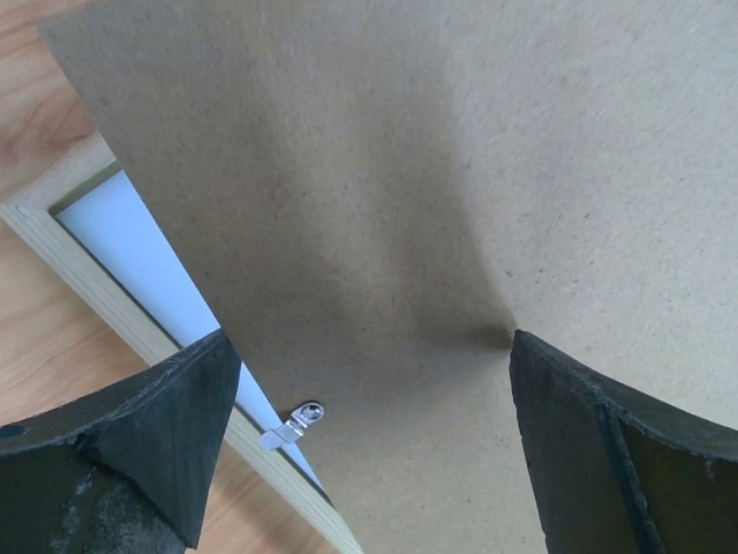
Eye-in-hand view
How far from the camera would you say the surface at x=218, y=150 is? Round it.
Approximately 12 centimeters
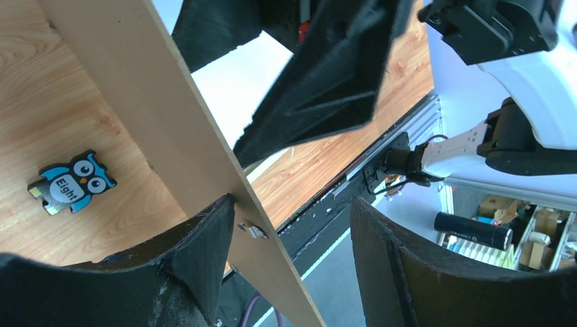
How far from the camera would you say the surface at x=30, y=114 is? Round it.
Approximately 30 centimeters
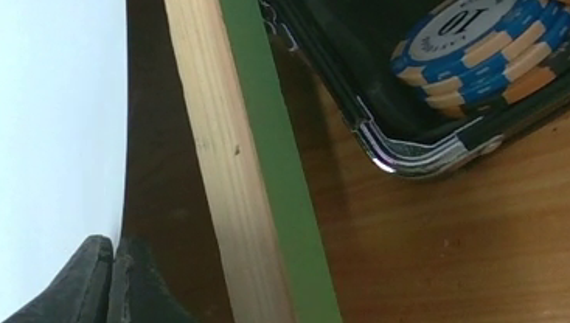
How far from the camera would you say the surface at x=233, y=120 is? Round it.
Approximately 15 centimeters
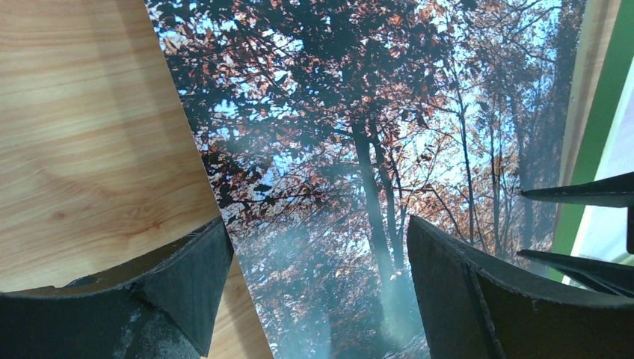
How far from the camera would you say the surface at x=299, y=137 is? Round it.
Approximately 14 centimeters
